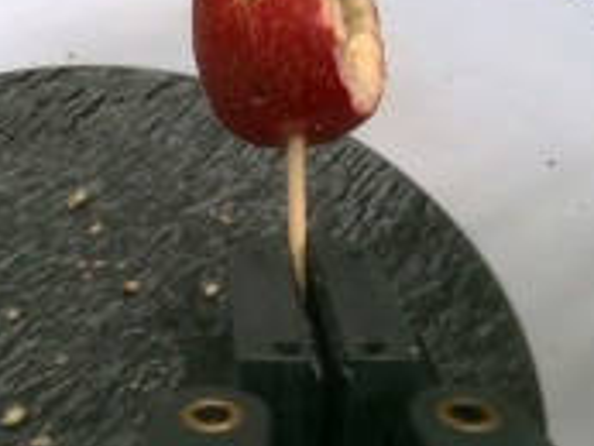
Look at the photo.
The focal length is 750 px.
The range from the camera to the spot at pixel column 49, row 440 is 0.17 metres.
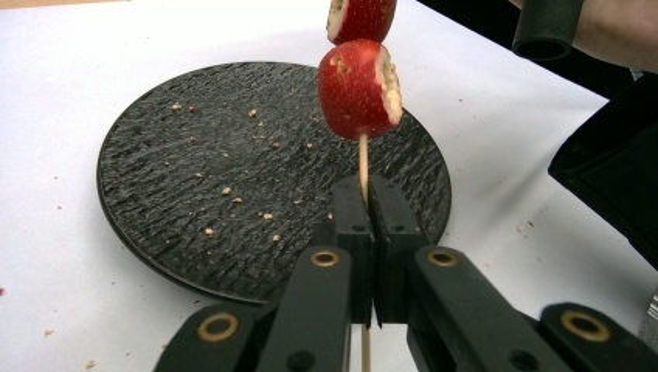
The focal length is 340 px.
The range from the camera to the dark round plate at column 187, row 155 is 0.20 metres.
